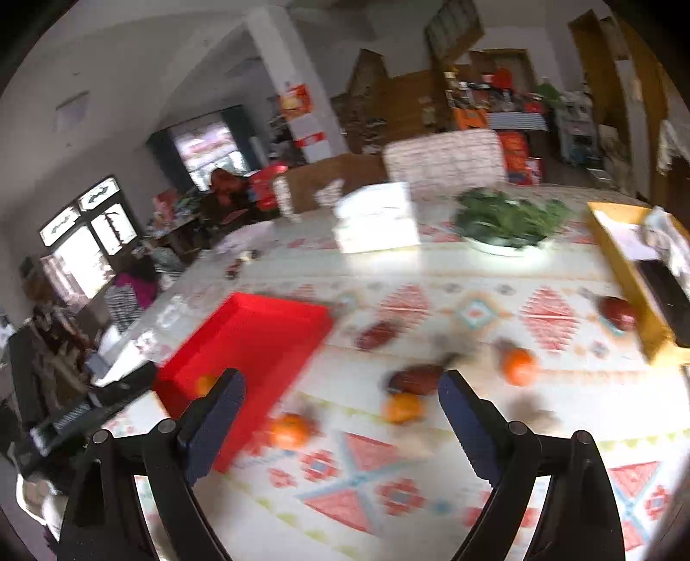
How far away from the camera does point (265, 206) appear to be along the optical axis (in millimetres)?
2834

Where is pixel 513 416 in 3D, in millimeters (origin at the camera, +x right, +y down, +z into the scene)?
(142, 97, 168)

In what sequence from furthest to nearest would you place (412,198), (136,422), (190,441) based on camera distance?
(412,198), (136,422), (190,441)

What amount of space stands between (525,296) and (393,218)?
0.796ft

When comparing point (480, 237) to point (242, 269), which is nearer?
point (480, 237)

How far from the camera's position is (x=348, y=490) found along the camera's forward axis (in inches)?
6.81

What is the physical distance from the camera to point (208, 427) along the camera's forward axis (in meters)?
0.075

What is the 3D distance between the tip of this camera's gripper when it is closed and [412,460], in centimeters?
11.8

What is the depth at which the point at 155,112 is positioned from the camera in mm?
2855

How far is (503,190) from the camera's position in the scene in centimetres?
50.4

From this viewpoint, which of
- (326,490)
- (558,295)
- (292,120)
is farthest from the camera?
(292,120)

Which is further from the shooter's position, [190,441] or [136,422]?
[136,422]

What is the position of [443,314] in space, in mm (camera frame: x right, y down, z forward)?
(117, 19, 289)

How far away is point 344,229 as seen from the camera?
0.449 metres

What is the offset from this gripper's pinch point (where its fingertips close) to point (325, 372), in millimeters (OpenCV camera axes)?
(-18, 45, 156)

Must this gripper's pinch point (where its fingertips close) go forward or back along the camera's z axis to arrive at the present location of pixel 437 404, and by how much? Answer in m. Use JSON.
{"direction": "forward", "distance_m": 0.079}

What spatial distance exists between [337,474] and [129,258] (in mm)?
5465

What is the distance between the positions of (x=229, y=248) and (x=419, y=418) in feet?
2.786

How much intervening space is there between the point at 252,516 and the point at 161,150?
615.4 cm

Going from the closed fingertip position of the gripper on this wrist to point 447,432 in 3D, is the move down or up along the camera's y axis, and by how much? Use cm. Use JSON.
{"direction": "down", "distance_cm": 7.3}

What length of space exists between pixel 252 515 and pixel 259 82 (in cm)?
703.3

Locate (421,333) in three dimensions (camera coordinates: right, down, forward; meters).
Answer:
(0.088, 0.039, 0.280)

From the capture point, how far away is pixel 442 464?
0.165 metres

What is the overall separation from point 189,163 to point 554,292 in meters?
6.251

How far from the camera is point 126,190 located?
3.545 metres

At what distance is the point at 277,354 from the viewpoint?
0.331 metres
